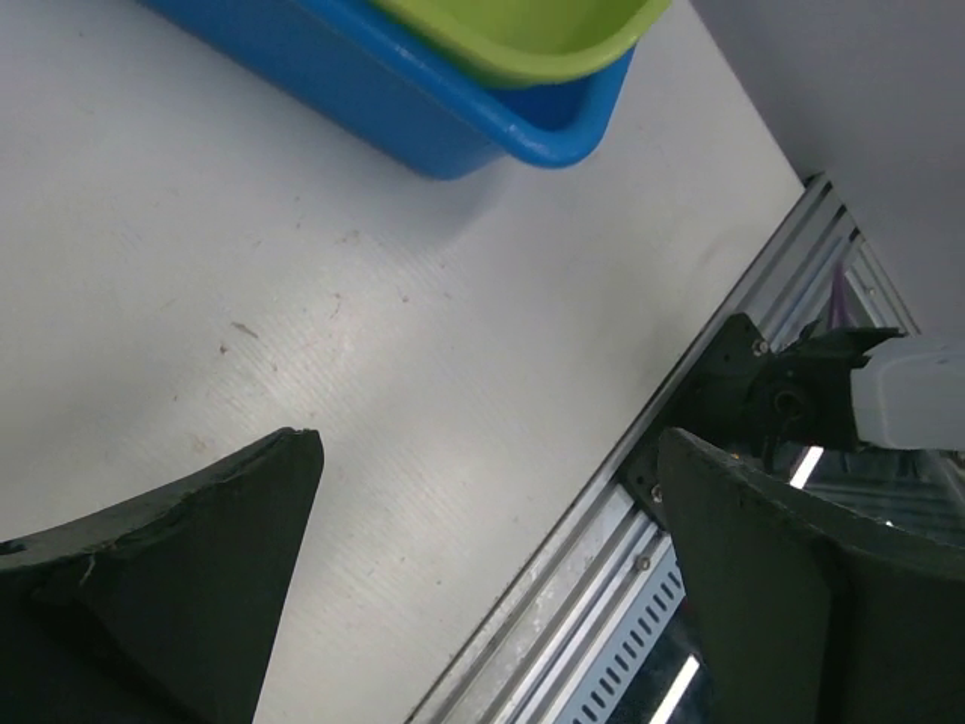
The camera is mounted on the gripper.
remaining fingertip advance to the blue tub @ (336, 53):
0.22 m
